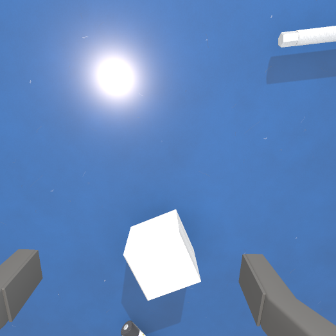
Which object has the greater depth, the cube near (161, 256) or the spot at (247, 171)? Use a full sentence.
Depth comparison of the cube near (161, 256) and the spot at (247, 171): the farther is the spot at (247, 171).
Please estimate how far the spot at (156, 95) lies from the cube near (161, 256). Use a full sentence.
In the real scene, the spot at (156, 95) and the cube near (161, 256) are separated by 11.9 centimetres, point to point.
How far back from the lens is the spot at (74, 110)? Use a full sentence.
Measured from the camera, the spot at (74, 110) is 17.5 centimetres away.
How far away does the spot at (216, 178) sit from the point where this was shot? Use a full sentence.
The distance from the camera to the spot at (216, 178) is 19.1 centimetres.
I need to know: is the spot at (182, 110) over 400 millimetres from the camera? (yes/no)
No.
